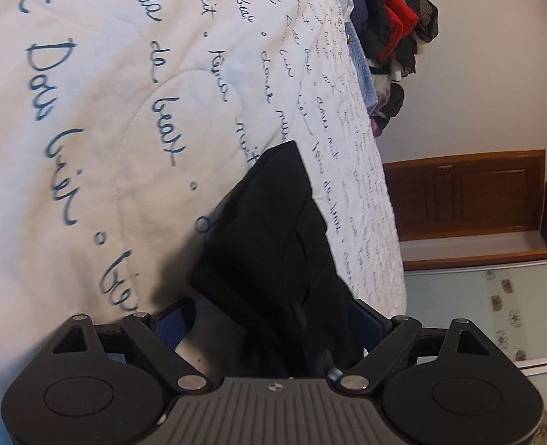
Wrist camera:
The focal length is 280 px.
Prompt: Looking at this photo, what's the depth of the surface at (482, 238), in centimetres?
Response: 232.2cm

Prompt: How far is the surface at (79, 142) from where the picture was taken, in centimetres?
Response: 9.1cm

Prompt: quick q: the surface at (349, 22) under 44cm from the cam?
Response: no

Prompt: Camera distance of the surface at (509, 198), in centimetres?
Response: 205.6cm

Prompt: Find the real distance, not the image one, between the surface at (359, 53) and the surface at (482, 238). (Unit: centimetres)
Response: 248.6cm

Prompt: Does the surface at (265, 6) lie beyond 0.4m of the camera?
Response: no

